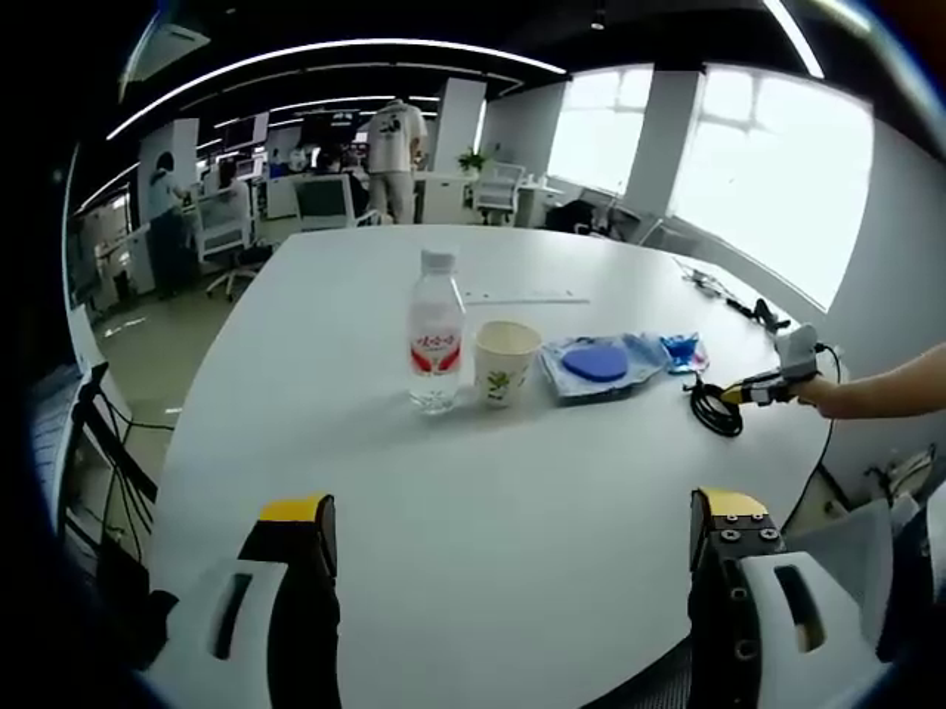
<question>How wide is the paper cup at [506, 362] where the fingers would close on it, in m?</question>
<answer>approximately 0.061m</answer>
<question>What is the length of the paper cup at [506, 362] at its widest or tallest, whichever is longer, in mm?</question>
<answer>approximately 96mm</answer>
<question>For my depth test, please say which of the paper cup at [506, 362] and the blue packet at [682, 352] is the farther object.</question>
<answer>the blue packet</answer>
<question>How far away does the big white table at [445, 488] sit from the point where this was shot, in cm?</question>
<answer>approximately 26.4cm</answer>
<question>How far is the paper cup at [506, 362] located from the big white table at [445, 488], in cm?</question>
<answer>approximately 13.8cm</answer>
